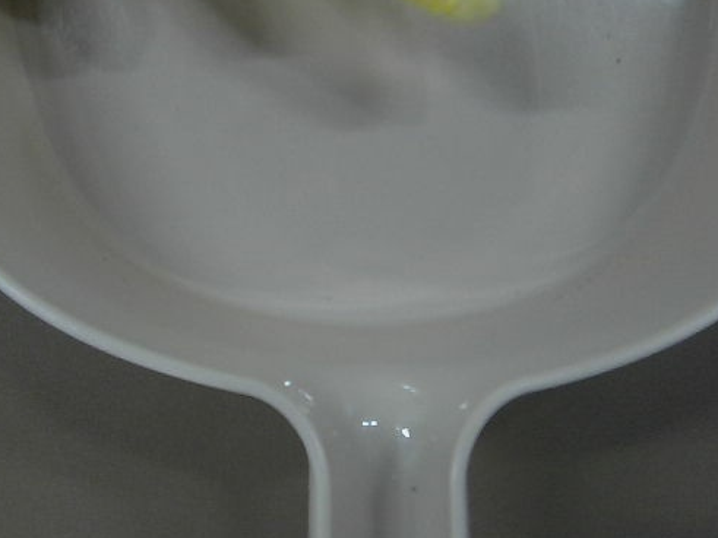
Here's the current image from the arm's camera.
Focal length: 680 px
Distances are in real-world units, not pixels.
(1) The spot at pixel [440, 508] and the spot at pixel [127, 499]: distance?
Solution: Roughly 100 mm in a straight line.
(2) The spot at pixel [478, 336] and the spot at pixel [708, 269]: distance?
Solution: Roughly 52 mm in a straight line.
(3) The spot at pixel [182, 97] and the spot at pixel [309, 97]: distance?
Solution: Roughly 35 mm in a straight line.
(4) in the picture how much farther away the spot at pixel [309, 97] is than the spot at pixel [440, 508]
Solution: I'd say 55 mm.
(5) For this image, determine the depth of the spot at pixel [182, 97].
Solution: Around 188 mm.
(6) Compute the depth of the spot at pixel [708, 269] in camera coordinates.
Solution: Its depth is about 150 mm.
